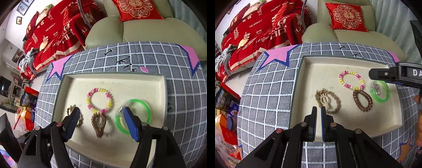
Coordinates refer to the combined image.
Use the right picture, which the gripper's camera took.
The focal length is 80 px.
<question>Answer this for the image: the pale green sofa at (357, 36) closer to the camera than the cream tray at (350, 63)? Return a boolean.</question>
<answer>False</answer>
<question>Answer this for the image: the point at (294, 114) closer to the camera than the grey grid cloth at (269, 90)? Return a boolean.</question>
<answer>True</answer>
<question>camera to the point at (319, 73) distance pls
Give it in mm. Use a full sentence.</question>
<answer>In camera coordinates, the point at (319, 73) has a depth of 221 millimetres.</answer>
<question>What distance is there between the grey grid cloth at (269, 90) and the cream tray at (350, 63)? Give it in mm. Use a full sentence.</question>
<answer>The grey grid cloth at (269, 90) and the cream tray at (350, 63) are 261 millimetres apart.</answer>
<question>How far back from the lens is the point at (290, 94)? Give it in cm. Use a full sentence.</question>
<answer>Measured from the camera, the point at (290, 94) is 19.9 centimetres away.</answer>
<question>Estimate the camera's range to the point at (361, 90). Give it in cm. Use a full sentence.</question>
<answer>The point at (361, 90) appears at a camera distance of 18.0 centimetres.</answer>
